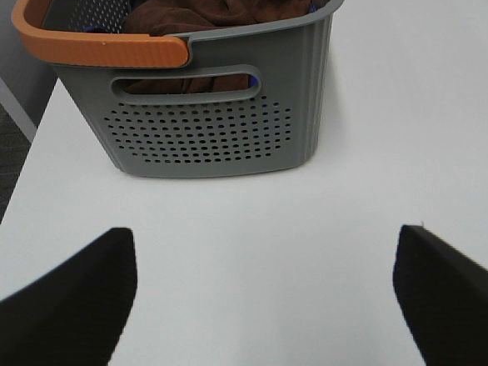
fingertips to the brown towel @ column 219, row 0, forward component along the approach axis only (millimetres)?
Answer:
Approx. 418 millimetres
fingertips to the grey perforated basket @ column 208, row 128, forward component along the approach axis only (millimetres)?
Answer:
Approx. 258 millimetres
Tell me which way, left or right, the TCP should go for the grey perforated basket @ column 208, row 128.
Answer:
Left
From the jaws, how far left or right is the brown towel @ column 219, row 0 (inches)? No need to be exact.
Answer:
2 inches to the left
